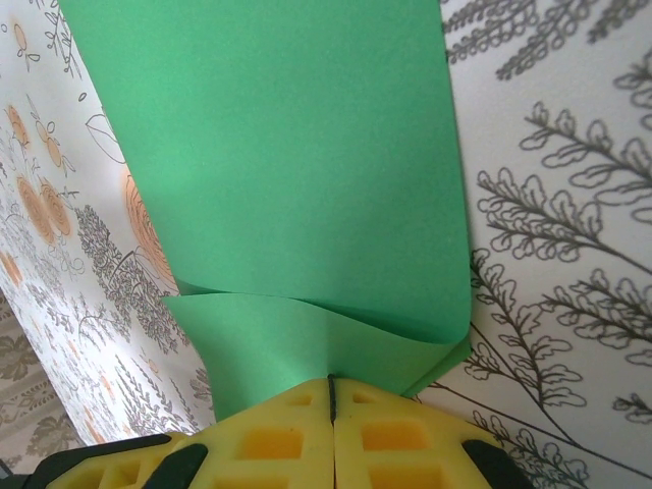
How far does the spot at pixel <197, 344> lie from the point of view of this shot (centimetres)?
approx. 13cm

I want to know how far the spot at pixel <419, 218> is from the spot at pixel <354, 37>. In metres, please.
approx. 0.03m

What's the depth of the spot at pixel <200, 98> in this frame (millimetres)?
approx. 85mm

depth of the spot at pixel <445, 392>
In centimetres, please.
approx. 7cm

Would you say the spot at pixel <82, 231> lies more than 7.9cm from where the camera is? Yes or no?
yes

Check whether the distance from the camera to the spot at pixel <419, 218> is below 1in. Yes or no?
no

